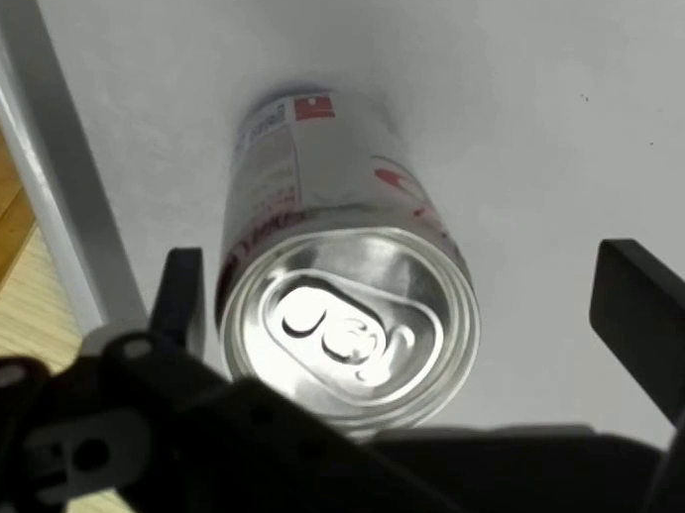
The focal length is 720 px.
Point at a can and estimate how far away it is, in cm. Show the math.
Position in the image: (347, 301)
Endpoints: (222, 250), (469, 278)
Apparent size = √((469 − 222)² + (278 − 250)²) = 249 px
Physical size ≈ 5.3 cm
Depth = focal length × physical size ÷ apparent size = 720 × 5.3 ÷ 249 = 15.3 cm
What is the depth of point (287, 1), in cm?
22.8
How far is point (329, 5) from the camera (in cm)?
22.8
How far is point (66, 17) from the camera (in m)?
0.23
